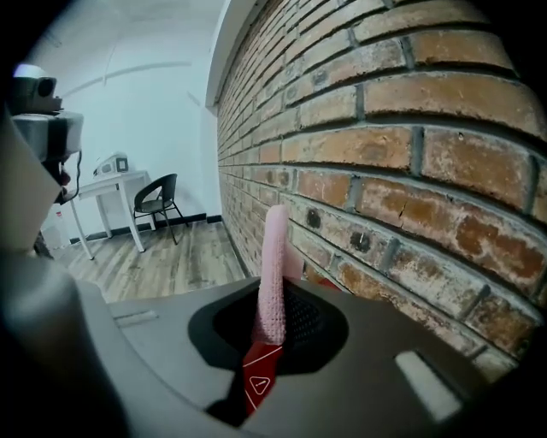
Input: Is it the case that the surface at (357, 285) is closer to the camera than the surface at (244, 216)? Reply YES or NO.
Output: YES
Input: Quick one: depth of the surface at (244, 135)? Roughly is fine.
Output: 47 cm
Input: Would you say the surface at (314, 107) is behind the surface at (238, 189), depth-wise, from the camera's view? Reply YES or NO.
Output: NO
Input: Please tell me the depth of the surface at (220, 255) as seen from the camera. Roughly is fine.
Output: 103 cm
Input: Compute the norm of the vector from the surface at (238, 189) to the surface at (244, 135). Roughly is fine.
Output: 27 cm
